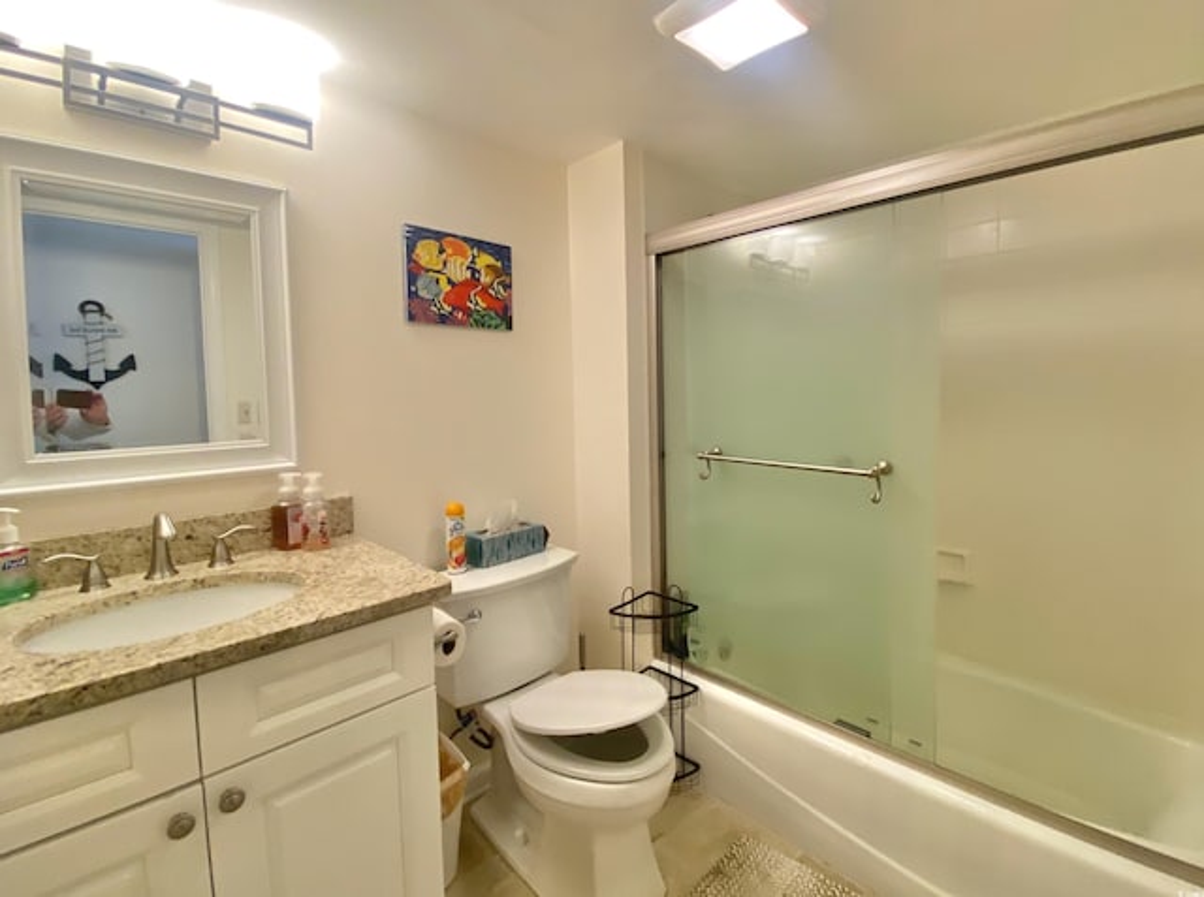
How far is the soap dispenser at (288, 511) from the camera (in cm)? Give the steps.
Edge pixels: (286, 472), (286, 550)
True size ≈ 17.9 cm
Size in the image = 550 − 472 = 78 px
Focal length ≈ 570 px
Distance from the camera = focal length × true size / size in the image = 570 × 17.9 / 78 = 130.8 cm
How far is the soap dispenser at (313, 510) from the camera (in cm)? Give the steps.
Edge pixels: (314, 471), (316, 549)
True size ≈ 18.0 cm
Size in the image = √((316 − 314)² + (549 − 471)²) = 78 px
Distance from the camera = focal length × true size / size in the image = 570 × 18.0 / 78 = 131.5 cm
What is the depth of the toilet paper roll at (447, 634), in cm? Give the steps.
Edge pixels: (440, 608), (443, 667)
True size ≈ 12.8 cm
Size in the image = √((443 − 440)² + (667 − 608)²) = 59 px
Distance from the camera = focal length × true size / size in the image = 570 × 12.8 / 59 = 123.7 cm
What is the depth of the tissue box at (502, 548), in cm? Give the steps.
Edge pixels: (465, 552), (549, 536)
True size ≈ 24.8 cm
Size in the image = √((549 − 465)² + (552 − 536)²) = 86 px
Distance from the camera = focal length × true size / size in the image = 570 × 24.8 / 86 = 164.4 cm
